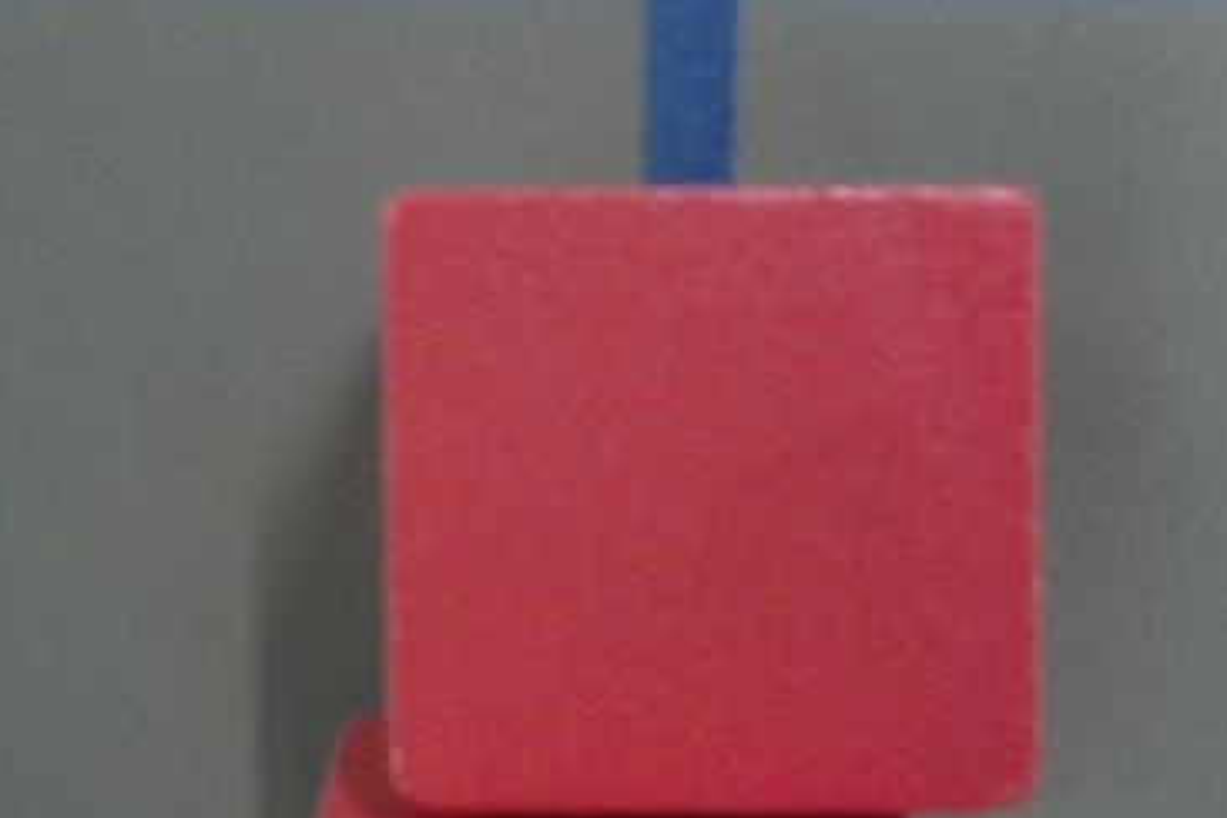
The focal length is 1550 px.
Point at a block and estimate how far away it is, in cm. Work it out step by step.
Location: (712, 427)
Edge pixels: (387, 501), (1037, 501)
Span in the image = 1037 − 387 = 650 px
Actual span ≈ 5.1 cm
Distance = focal length × actual span ÷ span in the image = 1550 × 5.1 ÷ 650 = 12.2 cm
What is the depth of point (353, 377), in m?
0.173
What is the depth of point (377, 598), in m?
0.174
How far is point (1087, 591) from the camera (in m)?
0.169
